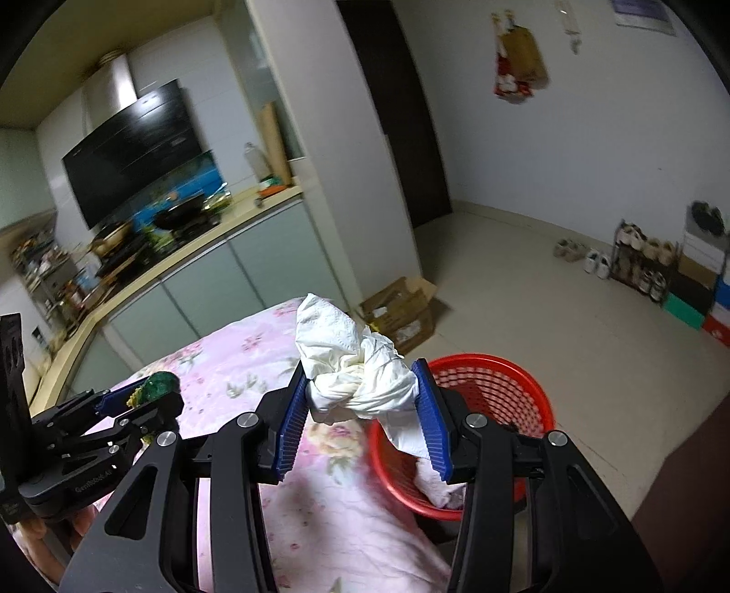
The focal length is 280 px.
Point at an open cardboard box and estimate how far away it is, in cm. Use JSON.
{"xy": [402, 310], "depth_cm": 114.9}
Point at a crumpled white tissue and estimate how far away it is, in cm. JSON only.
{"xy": [356, 369], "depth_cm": 10.7}
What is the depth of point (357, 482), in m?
0.235
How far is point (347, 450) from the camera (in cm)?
27.3
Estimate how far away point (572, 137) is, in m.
1.083
